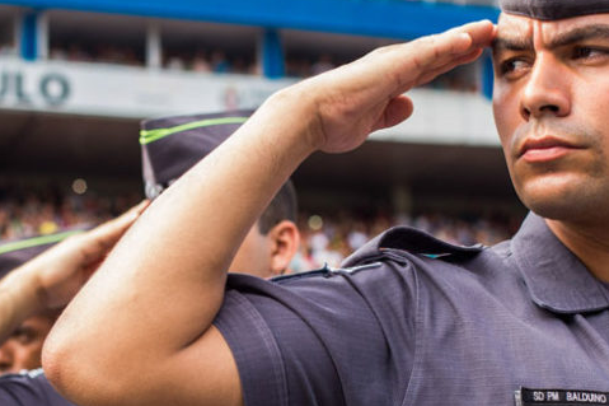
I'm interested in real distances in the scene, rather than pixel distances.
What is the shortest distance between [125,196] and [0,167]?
9.09 ft

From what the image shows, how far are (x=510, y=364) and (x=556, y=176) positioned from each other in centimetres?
28

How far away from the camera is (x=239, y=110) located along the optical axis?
12.7 feet

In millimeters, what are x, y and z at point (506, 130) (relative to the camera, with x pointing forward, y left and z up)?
(2150, -288, 103)

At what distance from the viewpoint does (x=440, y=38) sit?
207 cm

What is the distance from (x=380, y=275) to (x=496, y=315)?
17 centimetres

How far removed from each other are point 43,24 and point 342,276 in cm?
2793

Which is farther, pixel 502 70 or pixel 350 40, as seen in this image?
pixel 350 40

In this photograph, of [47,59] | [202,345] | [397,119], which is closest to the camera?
[202,345]

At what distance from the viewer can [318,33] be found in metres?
31.2

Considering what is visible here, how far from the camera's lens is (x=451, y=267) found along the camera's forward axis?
84.8 inches

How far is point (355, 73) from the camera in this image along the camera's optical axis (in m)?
2.06

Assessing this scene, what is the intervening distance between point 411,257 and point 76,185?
3027 cm

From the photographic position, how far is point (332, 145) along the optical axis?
2.11 m

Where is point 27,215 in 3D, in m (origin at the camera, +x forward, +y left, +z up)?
(26.51, 4.98, -0.22)

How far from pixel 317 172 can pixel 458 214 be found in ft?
13.0

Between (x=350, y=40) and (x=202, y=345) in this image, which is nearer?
(x=202, y=345)

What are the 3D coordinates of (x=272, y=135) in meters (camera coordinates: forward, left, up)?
(2.00, 0.04, 0.09)

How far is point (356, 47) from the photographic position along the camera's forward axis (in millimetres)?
32147

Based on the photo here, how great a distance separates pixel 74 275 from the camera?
144 inches

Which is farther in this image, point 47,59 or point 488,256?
point 47,59

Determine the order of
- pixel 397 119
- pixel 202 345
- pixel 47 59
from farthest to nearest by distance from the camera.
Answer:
pixel 47 59
pixel 397 119
pixel 202 345

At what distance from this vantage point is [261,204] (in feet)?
6.46
